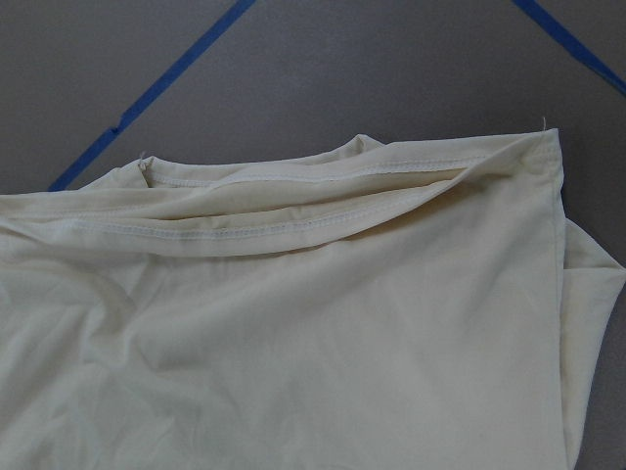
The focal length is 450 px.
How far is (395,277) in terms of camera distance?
0.298 meters

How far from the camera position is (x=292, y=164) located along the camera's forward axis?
12.34 inches

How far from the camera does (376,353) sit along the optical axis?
0.969 ft

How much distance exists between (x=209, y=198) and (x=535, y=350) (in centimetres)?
23.4

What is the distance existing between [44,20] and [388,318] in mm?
348

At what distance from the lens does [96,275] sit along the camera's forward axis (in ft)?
1.047

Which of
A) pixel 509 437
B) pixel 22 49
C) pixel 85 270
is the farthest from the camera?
pixel 22 49

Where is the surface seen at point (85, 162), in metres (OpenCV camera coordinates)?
(-0.171, -0.054, 0.339)

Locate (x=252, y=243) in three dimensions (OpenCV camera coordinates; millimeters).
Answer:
(-42, 7, 309)

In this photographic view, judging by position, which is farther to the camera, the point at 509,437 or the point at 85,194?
the point at 85,194

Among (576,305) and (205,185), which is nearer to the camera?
(576,305)

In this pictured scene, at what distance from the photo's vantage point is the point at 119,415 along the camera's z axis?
0.313 metres

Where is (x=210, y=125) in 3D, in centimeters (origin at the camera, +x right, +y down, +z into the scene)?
(-7.4, -7.7, 32.5)

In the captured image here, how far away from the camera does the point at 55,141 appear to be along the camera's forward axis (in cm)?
34.4

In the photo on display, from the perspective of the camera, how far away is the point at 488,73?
0.985 ft

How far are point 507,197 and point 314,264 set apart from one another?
0.436ft

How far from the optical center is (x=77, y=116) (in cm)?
34.2

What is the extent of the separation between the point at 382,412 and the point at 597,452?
13.1 centimetres

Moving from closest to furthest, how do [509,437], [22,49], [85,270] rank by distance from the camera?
1. [509,437]
2. [85,270]
3. [22,49]

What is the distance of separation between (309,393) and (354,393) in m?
0.030

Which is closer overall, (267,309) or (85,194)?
(267,309)

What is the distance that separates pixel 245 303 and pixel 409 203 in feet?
0.426

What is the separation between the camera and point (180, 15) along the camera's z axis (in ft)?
1.101
